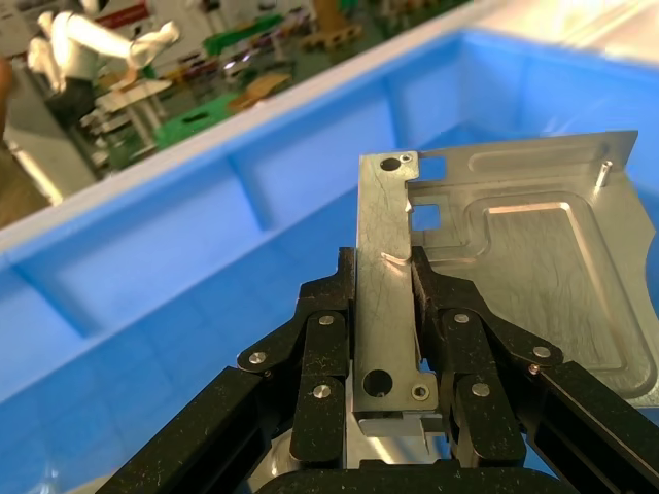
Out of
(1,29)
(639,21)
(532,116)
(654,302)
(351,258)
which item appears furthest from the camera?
(1,29)

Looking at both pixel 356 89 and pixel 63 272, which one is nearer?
pixel 63 272

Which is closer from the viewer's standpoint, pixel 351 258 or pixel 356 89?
pixel 351 258

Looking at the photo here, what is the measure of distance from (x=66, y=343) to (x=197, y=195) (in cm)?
11.3

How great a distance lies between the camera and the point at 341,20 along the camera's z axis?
3.56 meters

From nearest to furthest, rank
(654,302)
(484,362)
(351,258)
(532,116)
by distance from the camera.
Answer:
(484,362) → (351,258) → (654,302) → (532,116)

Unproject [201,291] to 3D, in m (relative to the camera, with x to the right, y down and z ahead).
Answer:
(-0.081, 0.029, 0.289)

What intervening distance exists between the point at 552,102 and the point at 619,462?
275mm

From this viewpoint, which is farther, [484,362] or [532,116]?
[532,116]

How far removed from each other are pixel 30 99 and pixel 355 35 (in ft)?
7.59

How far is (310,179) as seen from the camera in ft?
1.03

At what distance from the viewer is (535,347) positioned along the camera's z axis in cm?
10.5

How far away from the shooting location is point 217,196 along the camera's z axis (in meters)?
0.28

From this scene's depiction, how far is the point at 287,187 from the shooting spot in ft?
1.00

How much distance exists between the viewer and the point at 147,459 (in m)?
0.08

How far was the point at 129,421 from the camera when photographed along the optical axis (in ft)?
0.75

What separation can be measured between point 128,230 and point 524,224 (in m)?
0.21

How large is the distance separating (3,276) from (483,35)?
335 millimetres

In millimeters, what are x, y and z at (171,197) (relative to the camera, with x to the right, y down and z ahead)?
(-91, -29, 263)

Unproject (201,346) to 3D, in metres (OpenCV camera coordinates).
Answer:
(-0.072, 0.056, 0.256)

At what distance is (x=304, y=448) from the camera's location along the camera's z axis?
8.3 cm

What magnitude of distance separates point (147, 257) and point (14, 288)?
65mm

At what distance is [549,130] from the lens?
1.010 feet
